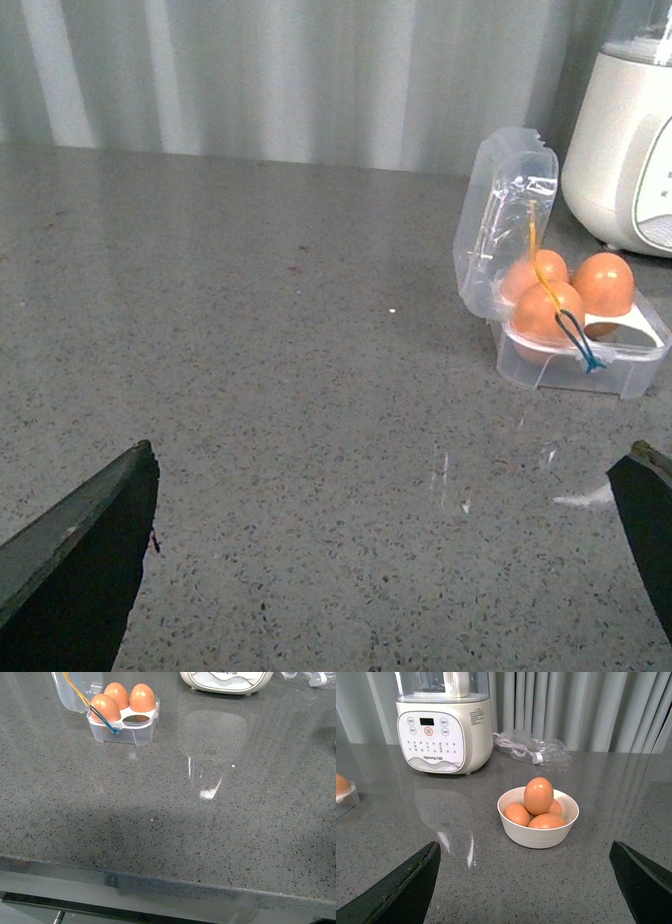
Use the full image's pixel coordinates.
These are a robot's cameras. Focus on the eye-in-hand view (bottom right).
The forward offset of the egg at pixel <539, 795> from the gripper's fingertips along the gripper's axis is 6.9 inches.
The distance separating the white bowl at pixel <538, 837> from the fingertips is 7.0 inches.
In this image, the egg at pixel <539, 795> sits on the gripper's right.
